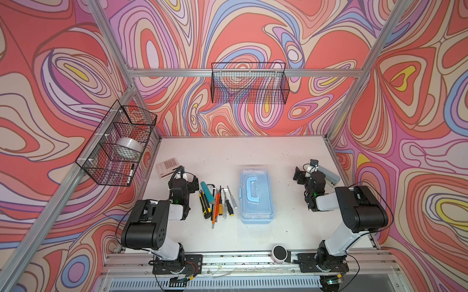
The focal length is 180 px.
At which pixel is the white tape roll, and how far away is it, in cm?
(130, 149), 71.3 cm
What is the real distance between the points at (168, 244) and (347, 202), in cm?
56.6
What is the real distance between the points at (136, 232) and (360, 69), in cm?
119.2
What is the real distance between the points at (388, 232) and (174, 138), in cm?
129.0
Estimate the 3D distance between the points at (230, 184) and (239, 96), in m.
0.518
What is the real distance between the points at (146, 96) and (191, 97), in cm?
25.9
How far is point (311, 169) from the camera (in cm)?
83.2
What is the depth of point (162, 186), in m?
0.985
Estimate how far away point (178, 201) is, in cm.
74.2
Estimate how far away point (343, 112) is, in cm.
111.1
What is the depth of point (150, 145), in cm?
118.3
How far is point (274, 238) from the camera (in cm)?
81.8
